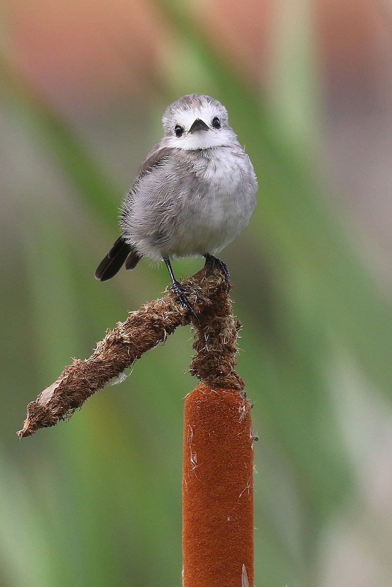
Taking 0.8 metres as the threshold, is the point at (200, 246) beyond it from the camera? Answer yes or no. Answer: No.
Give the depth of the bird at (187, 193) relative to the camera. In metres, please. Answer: 0.388 metres.
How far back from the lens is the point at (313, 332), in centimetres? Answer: 36.2 centimetres.
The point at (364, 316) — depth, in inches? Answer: 13.3 inches.
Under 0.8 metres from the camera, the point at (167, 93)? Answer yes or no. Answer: Yes.
